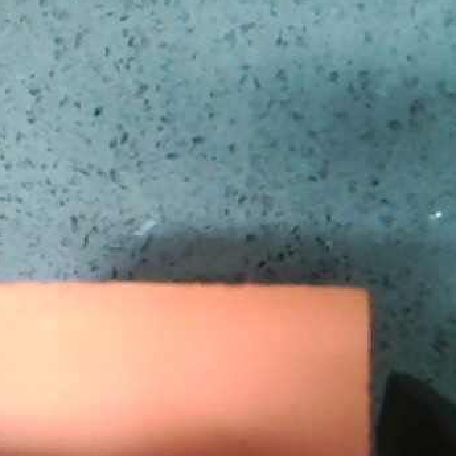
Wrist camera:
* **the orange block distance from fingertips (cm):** 2.4
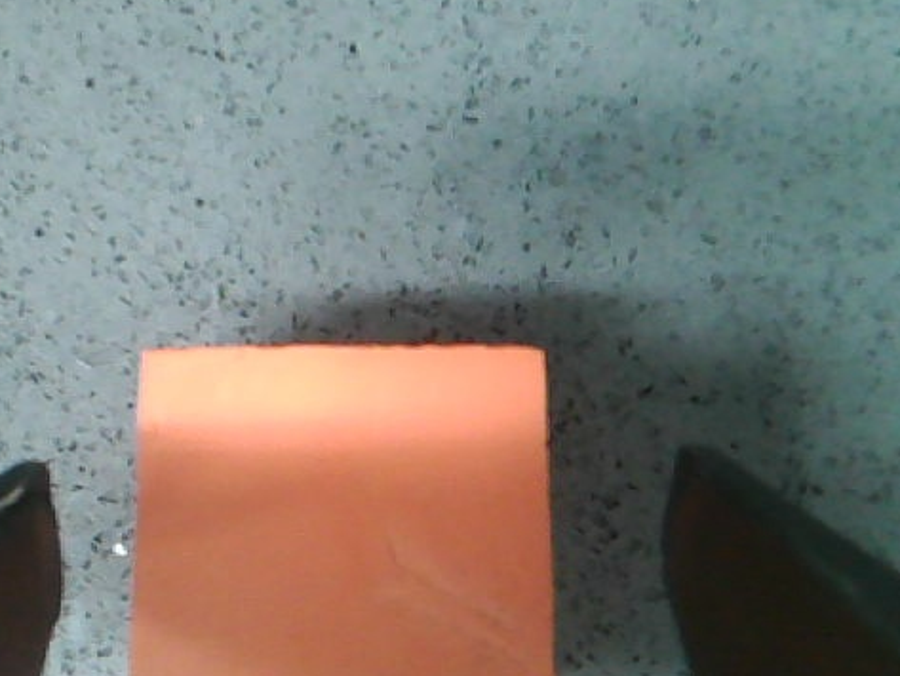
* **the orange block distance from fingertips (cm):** 1.9
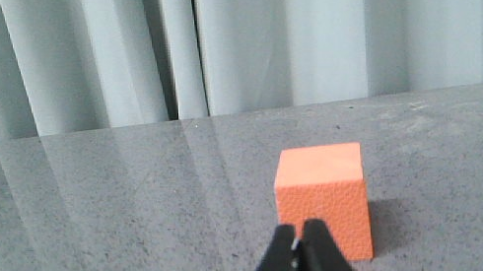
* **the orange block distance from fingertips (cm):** 19.1
